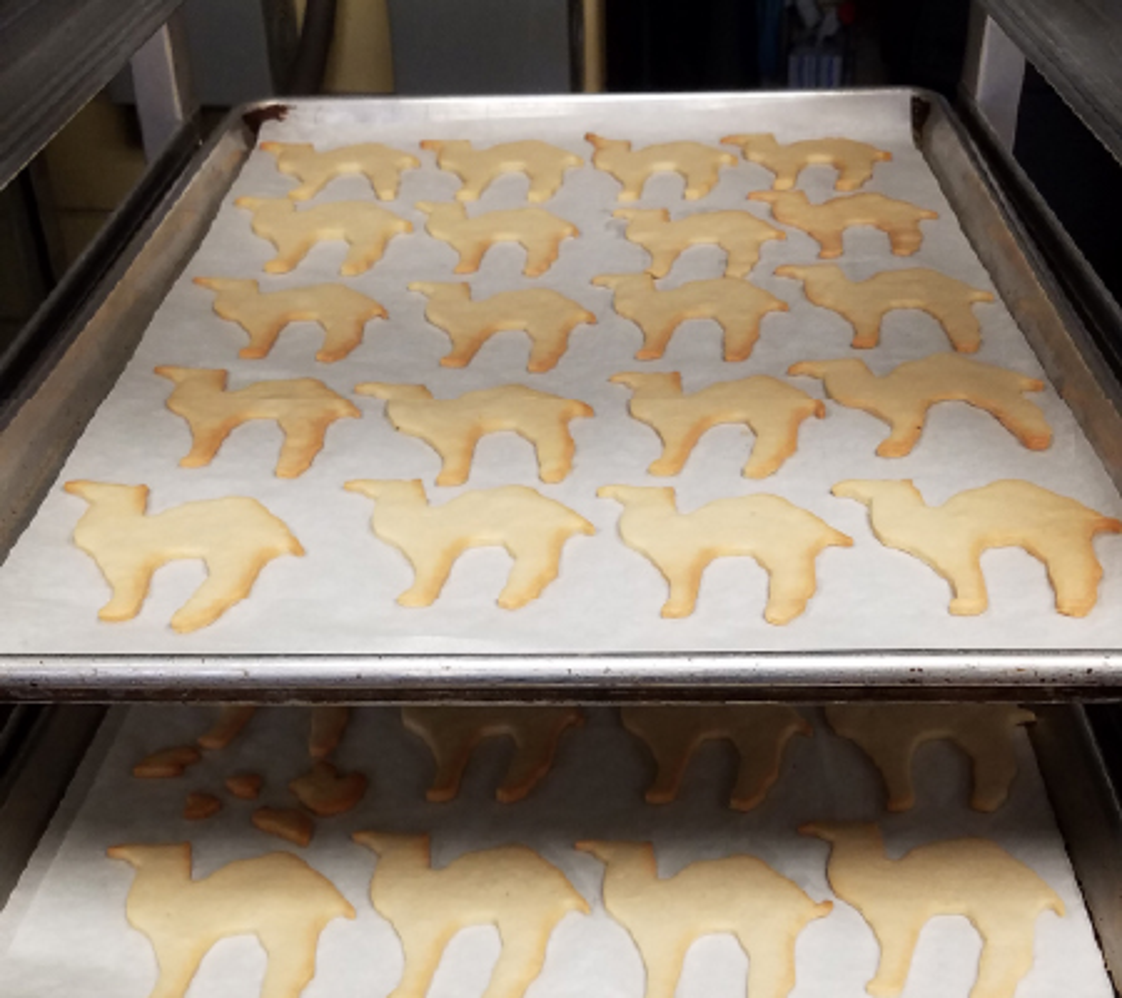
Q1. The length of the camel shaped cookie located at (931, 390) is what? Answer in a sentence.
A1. Lengthwise, the camel shaped cookie located at (931, 390) comes in at around 10 cm.

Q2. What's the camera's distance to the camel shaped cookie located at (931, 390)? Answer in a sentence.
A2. The range from the camera to the camel shaped cookie located at (931, 390) is 80 cm.

